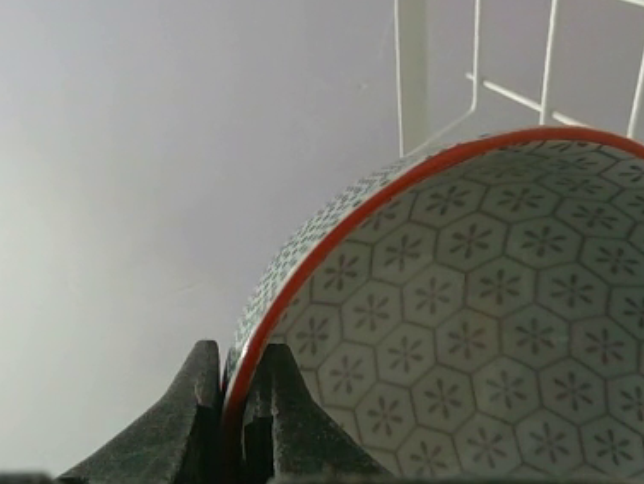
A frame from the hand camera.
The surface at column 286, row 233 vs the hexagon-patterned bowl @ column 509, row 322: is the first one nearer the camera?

no

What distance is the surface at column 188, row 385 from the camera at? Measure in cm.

The depth is 11.2 centimeters.

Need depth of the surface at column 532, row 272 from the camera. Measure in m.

Estimated at 0.179 meters.

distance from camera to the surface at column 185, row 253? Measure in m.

It's roughly 0.538 meters from the lens.

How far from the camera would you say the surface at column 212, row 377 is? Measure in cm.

Close to 11.9 centimeters.

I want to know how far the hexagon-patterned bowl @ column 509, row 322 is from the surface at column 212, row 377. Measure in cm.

9.4 centimeters

